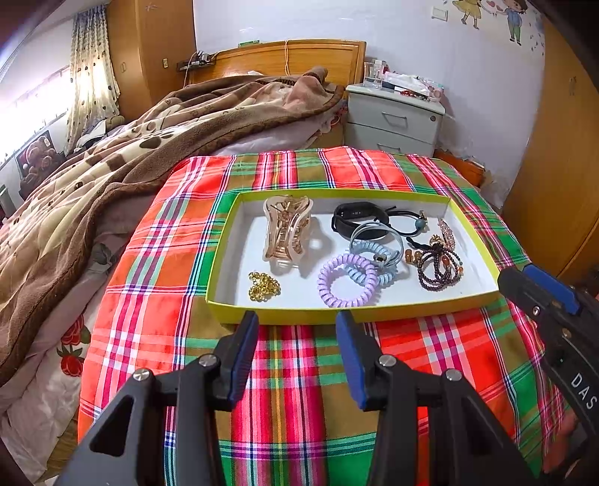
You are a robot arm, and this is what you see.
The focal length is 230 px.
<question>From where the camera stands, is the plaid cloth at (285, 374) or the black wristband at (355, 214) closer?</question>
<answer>The plaid cloth</answer>
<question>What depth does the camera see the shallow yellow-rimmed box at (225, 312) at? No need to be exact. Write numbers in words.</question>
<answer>Seventeen centimetres</answer>
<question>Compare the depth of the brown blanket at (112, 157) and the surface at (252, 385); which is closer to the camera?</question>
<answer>The surface at (252, 385)</answer>
